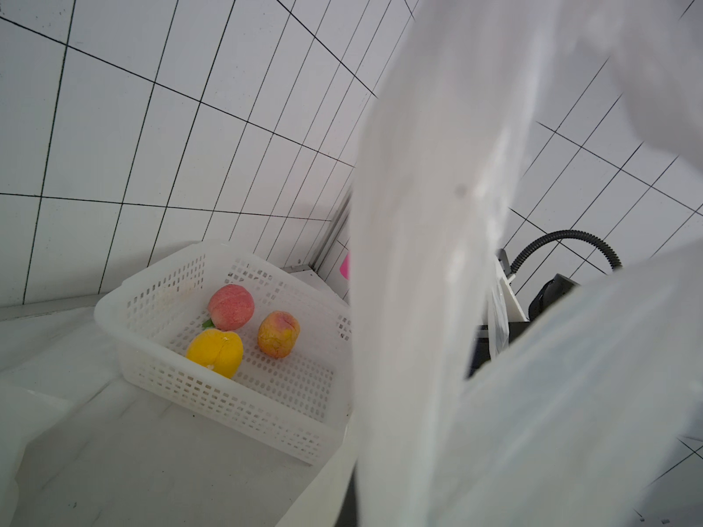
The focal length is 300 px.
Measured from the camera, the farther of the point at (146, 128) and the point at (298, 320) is the point at (298, 320).
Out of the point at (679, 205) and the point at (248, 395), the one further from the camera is the point at (679, 205).
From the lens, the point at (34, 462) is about 28 cm away.
